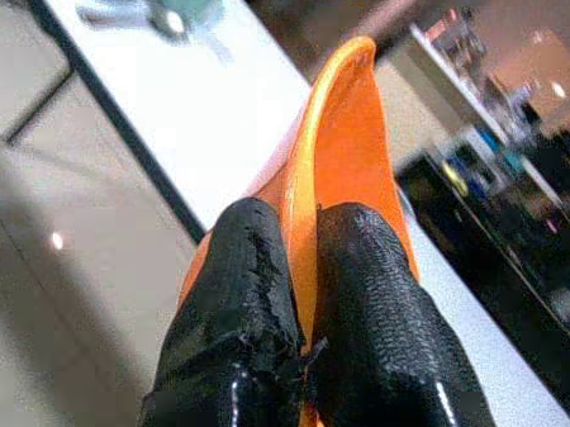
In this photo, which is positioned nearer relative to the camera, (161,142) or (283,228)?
(283,228)

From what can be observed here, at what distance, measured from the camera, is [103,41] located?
405 mm

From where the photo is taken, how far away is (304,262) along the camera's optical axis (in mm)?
83

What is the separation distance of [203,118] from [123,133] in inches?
4.63

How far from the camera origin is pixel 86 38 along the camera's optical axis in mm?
385

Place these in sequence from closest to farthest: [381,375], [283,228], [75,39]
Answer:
1. [381,375]
2. [283,228]
3. [75,39]

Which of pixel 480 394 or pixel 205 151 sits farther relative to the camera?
pixel 205 151

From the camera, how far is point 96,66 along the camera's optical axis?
37.2 cm

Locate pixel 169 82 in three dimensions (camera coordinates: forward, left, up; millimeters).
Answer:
(457, 105, 118)

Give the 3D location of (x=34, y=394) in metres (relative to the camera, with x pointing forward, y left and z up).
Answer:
(0.887, 0.433, -0.313)

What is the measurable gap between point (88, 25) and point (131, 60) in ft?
0.142

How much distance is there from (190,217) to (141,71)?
15.7 centimetres

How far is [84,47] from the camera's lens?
14.78 inches

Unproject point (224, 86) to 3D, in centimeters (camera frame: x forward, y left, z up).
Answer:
(56.6, 6.8, 14.1)

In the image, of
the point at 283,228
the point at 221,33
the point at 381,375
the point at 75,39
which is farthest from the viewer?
the point at 221,33

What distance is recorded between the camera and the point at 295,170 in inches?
3.59

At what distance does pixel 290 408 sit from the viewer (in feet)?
0.203

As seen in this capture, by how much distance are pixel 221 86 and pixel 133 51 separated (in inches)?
5.30

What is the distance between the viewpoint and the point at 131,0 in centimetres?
50.2

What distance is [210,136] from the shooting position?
46.0 centimetres

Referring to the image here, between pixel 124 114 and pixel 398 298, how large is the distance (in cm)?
33.4
